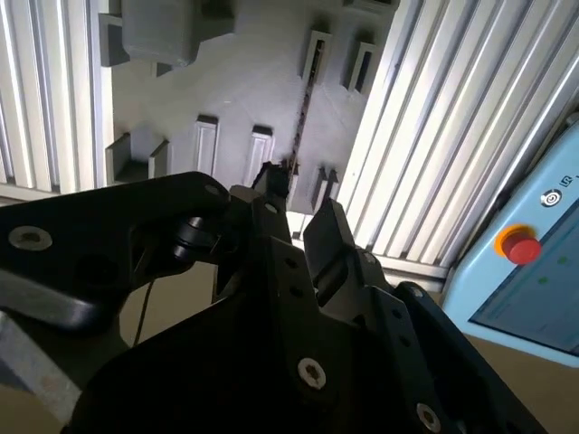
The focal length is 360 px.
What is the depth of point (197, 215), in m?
0.100
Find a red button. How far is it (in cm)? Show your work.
Position in the image: (521, 249)
Edges: (508, 235), (533, 260)
Apparent size = sqrt((533 - 508)^2 + (260 - 235)^2) = 35 px
True size: about 3.0 cm
Depth = focal length * true size / apparent size = 360 * 3.0 / 35 = 30.9 cm
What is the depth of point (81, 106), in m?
0.301
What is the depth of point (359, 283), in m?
0.106
